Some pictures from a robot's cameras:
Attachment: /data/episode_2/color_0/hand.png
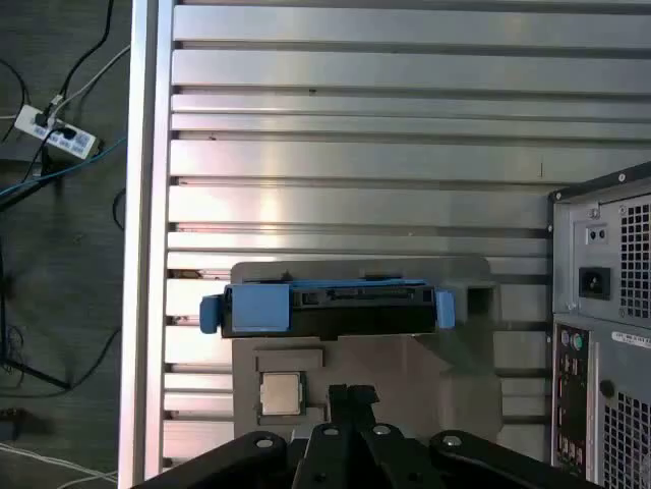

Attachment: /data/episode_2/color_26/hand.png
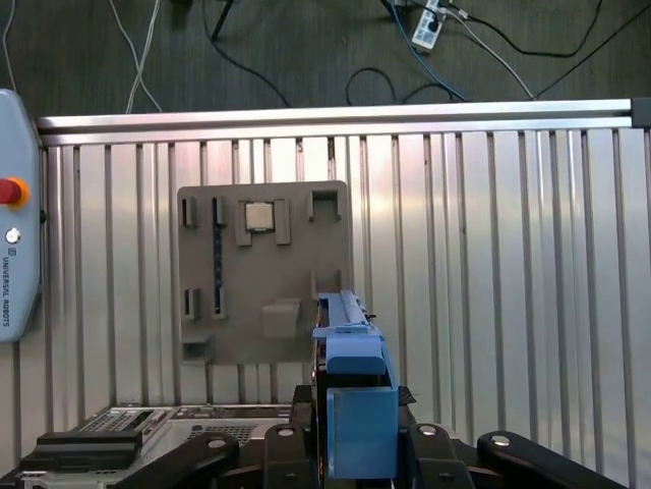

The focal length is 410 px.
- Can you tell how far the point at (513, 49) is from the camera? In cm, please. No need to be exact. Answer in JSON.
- {"answer_cm": 136}
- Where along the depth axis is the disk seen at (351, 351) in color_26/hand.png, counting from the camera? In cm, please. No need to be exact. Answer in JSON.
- {"answer_cm": 13}
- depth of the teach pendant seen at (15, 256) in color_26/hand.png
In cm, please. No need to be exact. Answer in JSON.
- {"answer_cm": 46}
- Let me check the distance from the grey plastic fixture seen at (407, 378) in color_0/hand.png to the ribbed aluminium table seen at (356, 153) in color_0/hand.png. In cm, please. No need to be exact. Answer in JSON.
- {"answer_cm": 19}
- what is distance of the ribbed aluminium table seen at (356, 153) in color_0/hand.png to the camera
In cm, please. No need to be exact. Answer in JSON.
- {"answer_cm": 35}
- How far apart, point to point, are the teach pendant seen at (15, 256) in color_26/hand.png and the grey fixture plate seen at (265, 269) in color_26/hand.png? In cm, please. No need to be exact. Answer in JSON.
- {"answer_cm": 29}
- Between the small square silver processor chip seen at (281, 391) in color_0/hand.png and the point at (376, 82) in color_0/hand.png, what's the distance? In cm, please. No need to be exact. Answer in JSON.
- {"answer_cm": 27}
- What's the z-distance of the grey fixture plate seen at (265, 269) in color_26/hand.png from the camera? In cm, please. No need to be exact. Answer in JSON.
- {"answer_cm": 49}
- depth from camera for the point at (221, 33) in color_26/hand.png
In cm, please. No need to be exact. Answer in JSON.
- {"answer_cm": 135}
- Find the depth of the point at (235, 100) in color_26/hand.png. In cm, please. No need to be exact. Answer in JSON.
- {"answer_cm": 135}
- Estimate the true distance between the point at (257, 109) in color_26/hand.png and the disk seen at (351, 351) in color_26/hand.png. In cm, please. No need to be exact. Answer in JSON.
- {"answer_cm": 134}
